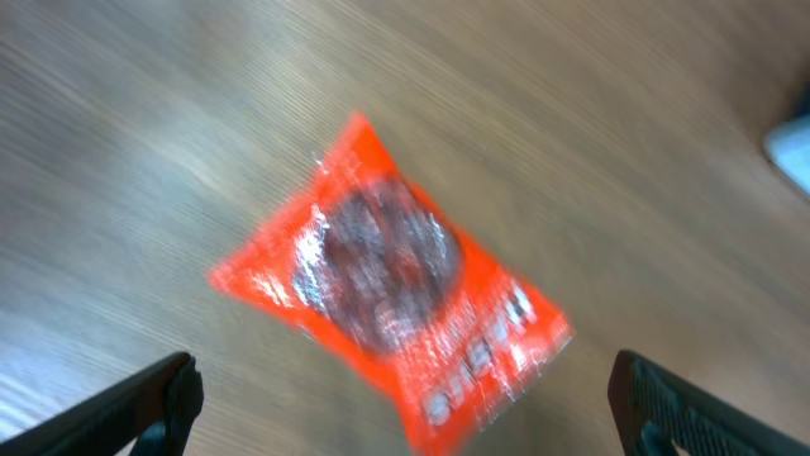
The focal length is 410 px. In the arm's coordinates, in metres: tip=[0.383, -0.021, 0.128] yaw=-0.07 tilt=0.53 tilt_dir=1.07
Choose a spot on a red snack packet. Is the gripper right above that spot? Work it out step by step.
Red snack packet: pixel (358, 266)
Where the gripper would land: (345, 293)
Error right in the image: about 0.008 m
Error up in the image: about 0.016 m
Image right, in the arm's axes = (cos(yaw), sin(yaw)) = (cos(-0.07), sin(-0.07)) = (0.998, -0.070)
Image up, in the arm's axes = (-sin(yaw), cos(yaw)) = (0.070, 0.998)
Move = error right * image right + error up * image up = 0.008 * (0.998, -0.070) + 0.016 * (0.070, 0.998) = (0.009, 0.015) m
Goal = tip + move = (0.383, -0.021) + (0.009, 0.015) = (0.392, -0.006) m
Length of the move = sqrt(0.009^2 + 0.015^2) = 0.017 m
Lined up (within 0.02 m)? 0.017 < 0.02, so yes
